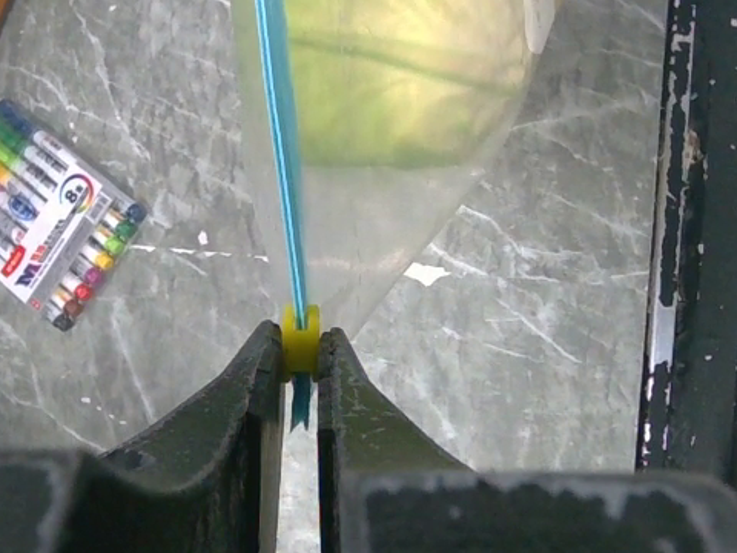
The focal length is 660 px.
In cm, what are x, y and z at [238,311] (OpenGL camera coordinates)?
(-7.8, -2.0, -39.4)

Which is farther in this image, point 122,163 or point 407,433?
point 122,163

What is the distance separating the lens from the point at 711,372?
333 mm

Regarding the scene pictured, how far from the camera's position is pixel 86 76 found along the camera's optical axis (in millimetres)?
435

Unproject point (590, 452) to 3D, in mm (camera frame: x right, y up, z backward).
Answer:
(112, -89, -343)

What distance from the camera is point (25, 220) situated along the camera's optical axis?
0.419 meters

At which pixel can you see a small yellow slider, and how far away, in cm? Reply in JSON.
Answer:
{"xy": [303, 341], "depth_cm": 13.1}

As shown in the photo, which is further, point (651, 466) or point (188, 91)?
point (188, 91)

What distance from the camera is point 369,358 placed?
37.3 cm

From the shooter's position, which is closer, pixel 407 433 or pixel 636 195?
pixel 407 433

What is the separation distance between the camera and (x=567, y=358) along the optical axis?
1.147ft

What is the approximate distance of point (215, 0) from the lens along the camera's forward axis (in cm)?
41.6

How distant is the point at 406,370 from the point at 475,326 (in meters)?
0.045

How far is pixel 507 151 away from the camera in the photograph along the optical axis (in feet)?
1.198

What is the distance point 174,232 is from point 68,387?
12.2 cm

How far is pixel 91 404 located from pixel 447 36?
0.335 meters

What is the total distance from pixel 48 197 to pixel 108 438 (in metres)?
0.161

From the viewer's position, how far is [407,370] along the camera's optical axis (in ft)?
1.206
